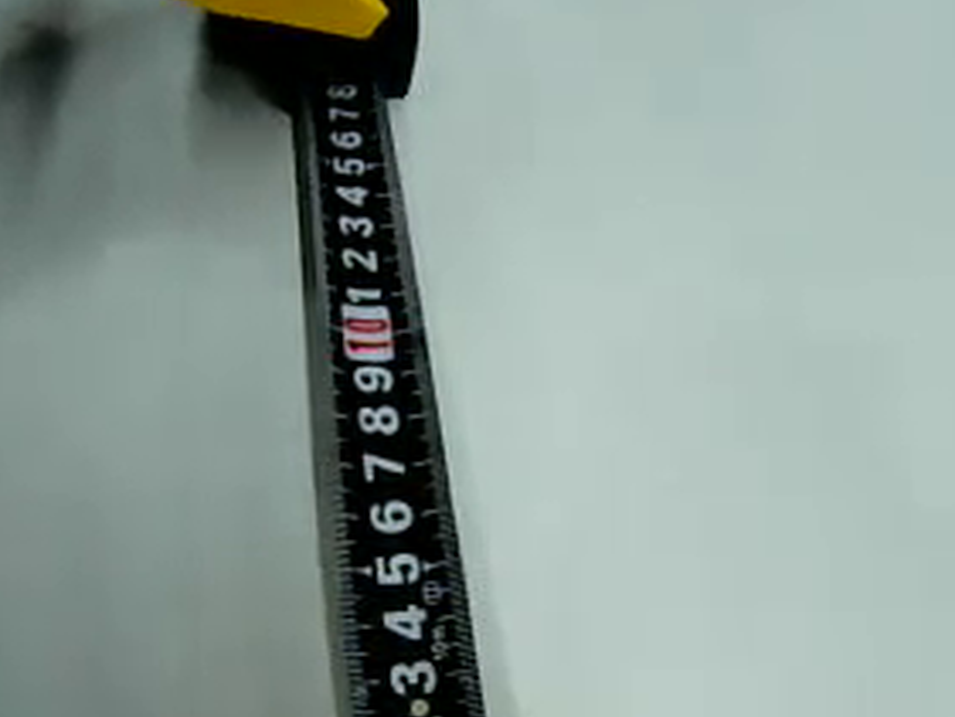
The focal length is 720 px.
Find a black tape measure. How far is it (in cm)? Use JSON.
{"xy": [406, 650], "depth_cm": 11.3}
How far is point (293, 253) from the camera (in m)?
0.165
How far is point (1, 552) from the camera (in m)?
0.140
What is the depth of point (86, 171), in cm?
17.8
